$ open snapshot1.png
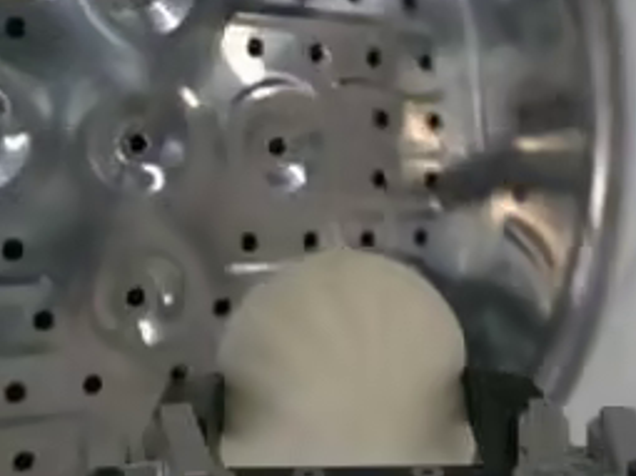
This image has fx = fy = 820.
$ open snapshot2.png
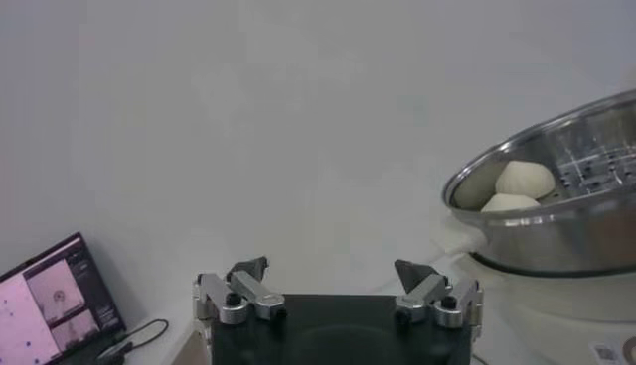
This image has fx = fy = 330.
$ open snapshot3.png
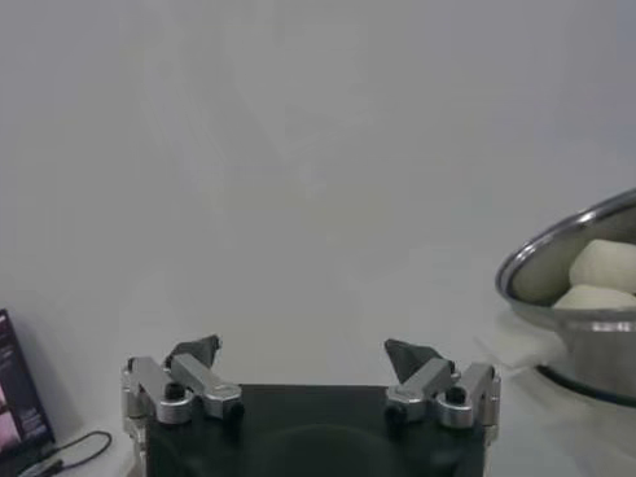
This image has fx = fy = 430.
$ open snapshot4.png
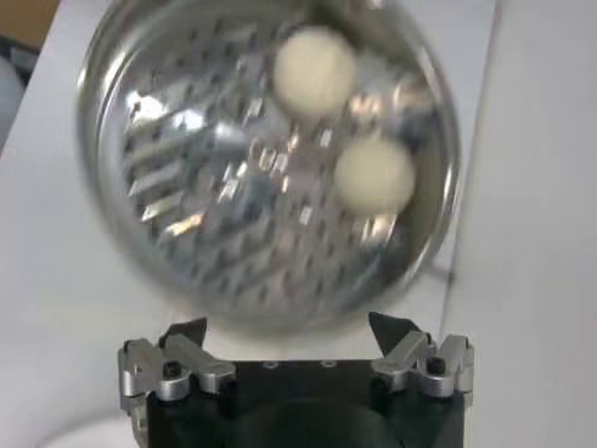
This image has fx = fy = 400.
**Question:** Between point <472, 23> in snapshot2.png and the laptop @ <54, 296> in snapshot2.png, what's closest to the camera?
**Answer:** point <472, 23> in snapshot2.png

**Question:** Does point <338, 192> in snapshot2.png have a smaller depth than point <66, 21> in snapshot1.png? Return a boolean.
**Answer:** false

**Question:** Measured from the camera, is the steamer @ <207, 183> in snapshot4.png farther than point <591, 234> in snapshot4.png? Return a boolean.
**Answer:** false

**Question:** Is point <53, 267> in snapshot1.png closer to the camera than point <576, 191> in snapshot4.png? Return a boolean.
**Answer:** true

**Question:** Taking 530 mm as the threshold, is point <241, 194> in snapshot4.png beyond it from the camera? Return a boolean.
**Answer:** false

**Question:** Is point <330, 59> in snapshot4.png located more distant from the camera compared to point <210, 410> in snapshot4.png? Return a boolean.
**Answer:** true

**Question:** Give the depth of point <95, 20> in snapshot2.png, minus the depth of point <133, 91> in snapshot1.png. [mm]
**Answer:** 436 mm

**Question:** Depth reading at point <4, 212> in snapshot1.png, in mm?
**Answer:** 254 mm

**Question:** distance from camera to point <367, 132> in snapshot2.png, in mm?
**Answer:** 696 mm

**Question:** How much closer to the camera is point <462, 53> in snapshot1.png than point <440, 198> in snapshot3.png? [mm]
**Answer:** 357 mm

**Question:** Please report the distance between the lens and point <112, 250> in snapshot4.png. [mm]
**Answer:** 439 mm

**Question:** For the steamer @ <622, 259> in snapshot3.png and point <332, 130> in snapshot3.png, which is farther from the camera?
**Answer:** point <332, 130> in snapshot3.png

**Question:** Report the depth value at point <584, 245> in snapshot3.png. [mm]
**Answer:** 498 mm

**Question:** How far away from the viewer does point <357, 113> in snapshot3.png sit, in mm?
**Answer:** 675 mm

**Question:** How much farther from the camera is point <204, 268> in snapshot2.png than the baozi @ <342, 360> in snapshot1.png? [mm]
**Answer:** 548 mm

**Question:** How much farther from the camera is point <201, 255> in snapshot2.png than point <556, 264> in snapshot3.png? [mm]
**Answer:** 276 mm

